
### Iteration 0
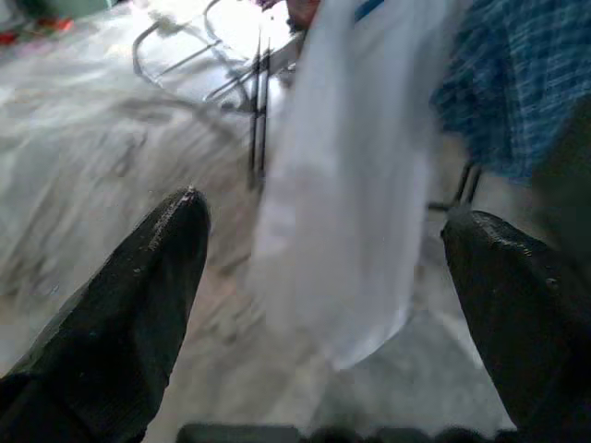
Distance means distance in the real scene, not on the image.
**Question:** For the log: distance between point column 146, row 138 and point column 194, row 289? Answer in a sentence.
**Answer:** It's about 129.3 centimetres.


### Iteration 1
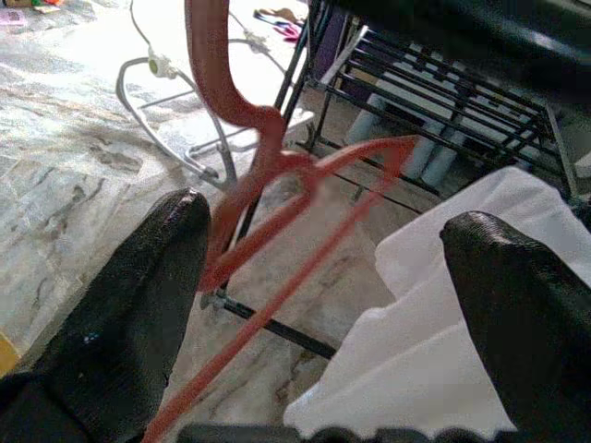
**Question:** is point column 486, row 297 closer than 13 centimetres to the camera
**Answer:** yes

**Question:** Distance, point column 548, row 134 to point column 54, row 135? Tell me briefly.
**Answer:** ~130.4 centimetres

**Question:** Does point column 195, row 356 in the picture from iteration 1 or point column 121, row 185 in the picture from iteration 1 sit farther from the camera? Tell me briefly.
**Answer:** Probably point column 121, row 185 in the picture from iteration 1.

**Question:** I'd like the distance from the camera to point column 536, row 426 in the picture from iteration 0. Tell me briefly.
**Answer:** About 6.3 centimetres from the camera.


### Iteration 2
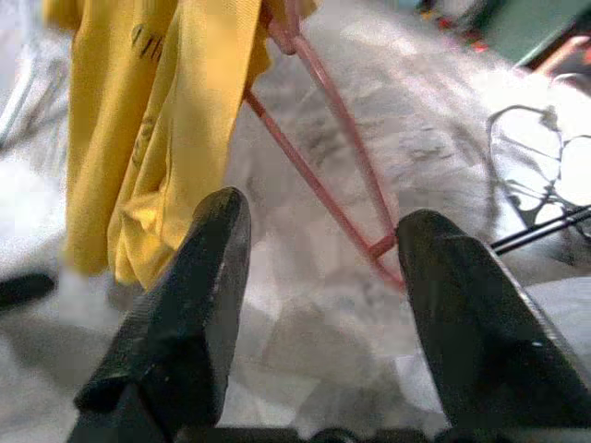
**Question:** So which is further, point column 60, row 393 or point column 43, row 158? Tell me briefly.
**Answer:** Probably point column 43, row 158.

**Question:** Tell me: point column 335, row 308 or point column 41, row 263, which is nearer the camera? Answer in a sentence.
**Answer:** Point column 41, row 263 is in front.

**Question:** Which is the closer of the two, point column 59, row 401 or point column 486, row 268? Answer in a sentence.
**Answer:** That would be point column 486, row 268.


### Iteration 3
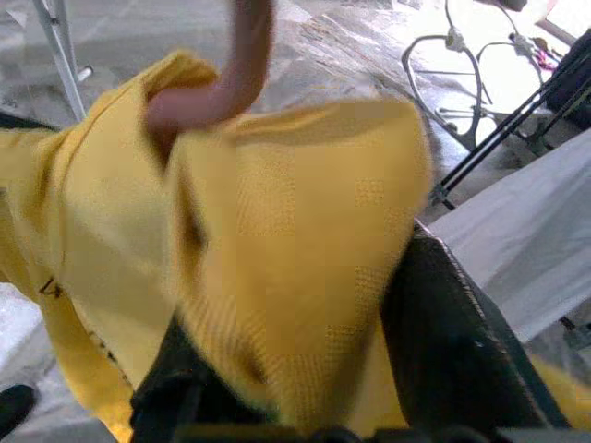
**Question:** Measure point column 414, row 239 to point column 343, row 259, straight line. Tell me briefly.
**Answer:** Around 1.8 centimetres, point to point.

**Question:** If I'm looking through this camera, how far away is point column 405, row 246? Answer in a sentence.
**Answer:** I'd say 6.9 centimetres.

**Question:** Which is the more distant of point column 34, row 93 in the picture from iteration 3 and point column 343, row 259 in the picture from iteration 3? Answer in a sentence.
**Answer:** Point column 34, row 93 in the picture from iteration 3 is more distant.

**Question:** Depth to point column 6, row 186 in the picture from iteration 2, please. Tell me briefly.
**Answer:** Somewhere near 82.0 centimetres.

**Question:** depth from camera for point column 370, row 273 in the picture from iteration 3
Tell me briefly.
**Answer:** Maybe 6.2 centimetres.

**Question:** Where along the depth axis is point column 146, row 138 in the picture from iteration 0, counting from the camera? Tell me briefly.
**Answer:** About 125.7 centimetres from the camera.

